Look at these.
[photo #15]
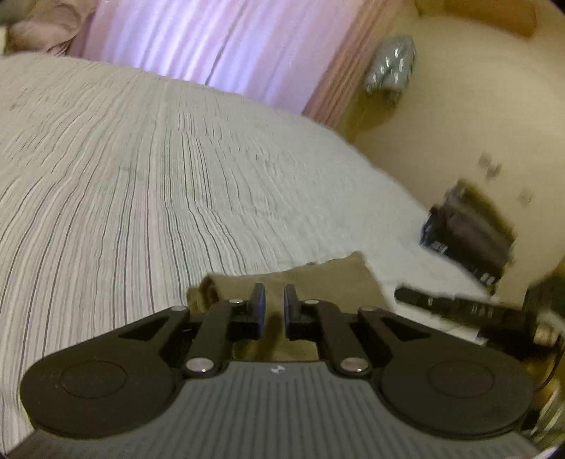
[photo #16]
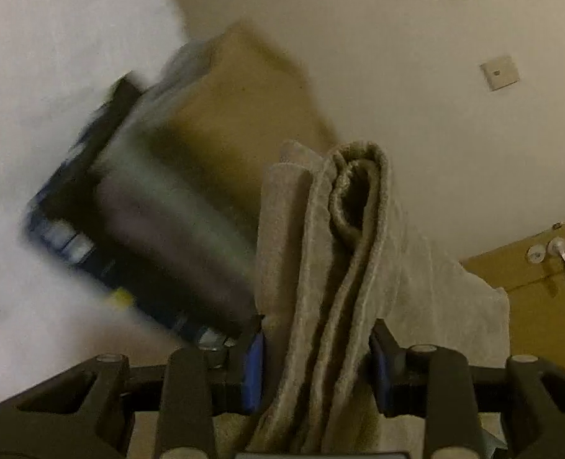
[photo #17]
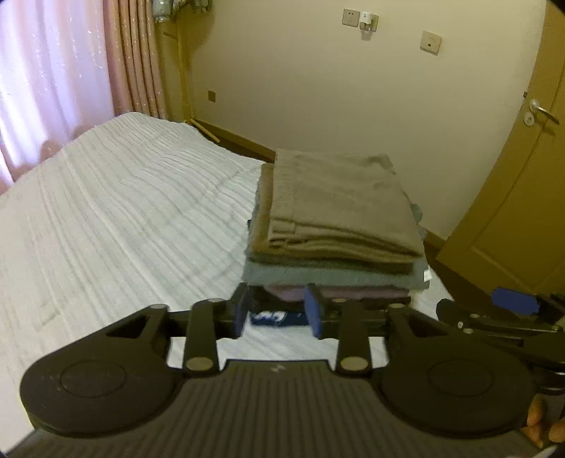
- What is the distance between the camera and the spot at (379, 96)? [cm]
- Depth: 107.9 cm.
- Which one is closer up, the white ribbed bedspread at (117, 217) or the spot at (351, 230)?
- It looks like the spot at (351, 230) is nearer.
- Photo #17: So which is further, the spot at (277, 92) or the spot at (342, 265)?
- The spot at (277, 92) is further away.
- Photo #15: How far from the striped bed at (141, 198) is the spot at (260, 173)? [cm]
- My estimate is 28.1 cm.
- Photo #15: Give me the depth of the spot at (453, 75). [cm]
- That's 144.5 cm.
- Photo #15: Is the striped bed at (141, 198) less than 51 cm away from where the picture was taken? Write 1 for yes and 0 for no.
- 1
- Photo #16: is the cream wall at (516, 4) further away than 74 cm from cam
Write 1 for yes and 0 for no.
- 1
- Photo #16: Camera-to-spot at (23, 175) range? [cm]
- Around 41.1 cm.
